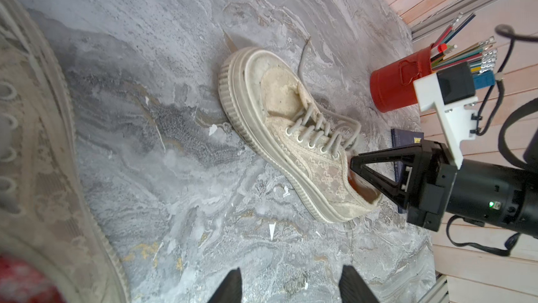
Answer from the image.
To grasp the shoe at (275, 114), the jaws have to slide left.
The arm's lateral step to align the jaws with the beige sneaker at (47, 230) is 0.123m left.
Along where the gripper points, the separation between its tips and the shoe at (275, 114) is 0.163m.
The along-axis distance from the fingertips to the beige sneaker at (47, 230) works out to 0.017m.
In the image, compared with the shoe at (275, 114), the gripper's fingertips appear lower.
